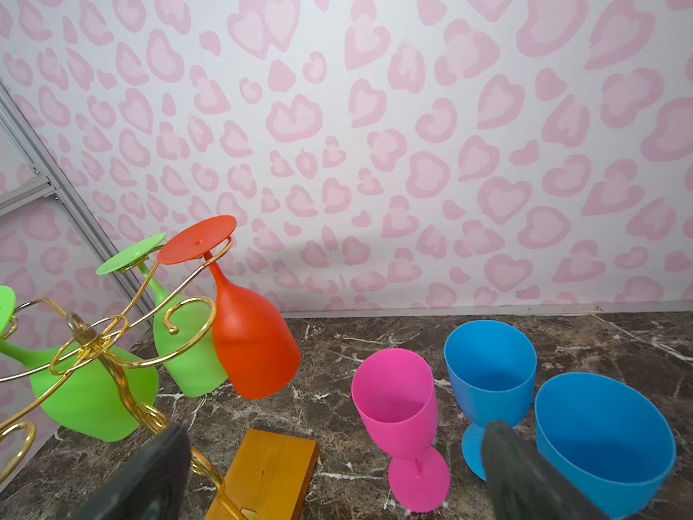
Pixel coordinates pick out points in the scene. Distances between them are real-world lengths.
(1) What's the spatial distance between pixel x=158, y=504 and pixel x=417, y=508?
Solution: 39.7 cm
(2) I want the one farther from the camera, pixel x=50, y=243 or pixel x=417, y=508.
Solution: I'd go with pixel x=50, y=243.
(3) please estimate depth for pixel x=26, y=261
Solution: Maybe 67.0 cm.
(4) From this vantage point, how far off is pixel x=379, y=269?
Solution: That's 64.4 cm.
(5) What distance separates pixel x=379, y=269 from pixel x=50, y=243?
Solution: I get 73.8 cm.
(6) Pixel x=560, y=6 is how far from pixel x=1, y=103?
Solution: Looks like 96.8 cm.
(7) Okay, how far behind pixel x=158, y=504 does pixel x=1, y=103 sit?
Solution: It's 54.4 cm deeper.
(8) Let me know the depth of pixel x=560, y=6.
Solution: Its depth is about 38.0 cm.
